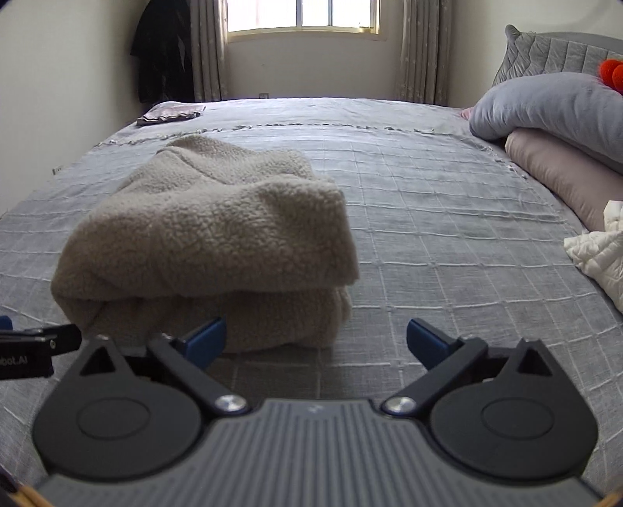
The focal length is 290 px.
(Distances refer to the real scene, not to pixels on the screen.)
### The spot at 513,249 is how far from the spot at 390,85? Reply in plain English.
Between the spot at 390,85 and the spot at 513,249, the distance is 2.246m.

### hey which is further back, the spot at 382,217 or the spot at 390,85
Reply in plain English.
Of the pair the spot at 382,217 and the spot at 390,85, the one farther out is the spot at 390,85.

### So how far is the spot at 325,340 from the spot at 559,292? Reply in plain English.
The vector from the spot at 325,340 to the spot at 559,292 has a length of 0.329m.

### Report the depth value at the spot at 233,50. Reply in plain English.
The spot at 233,50 lies at roughly 1.896m from the camera.

